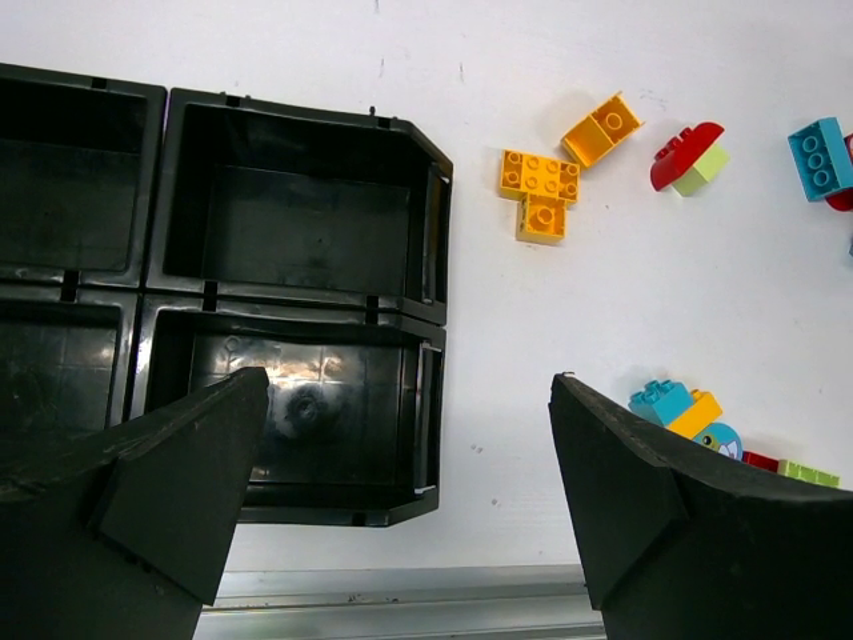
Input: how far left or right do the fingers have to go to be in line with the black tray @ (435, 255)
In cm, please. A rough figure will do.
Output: 1 right
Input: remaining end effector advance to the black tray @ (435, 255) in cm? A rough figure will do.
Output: 18
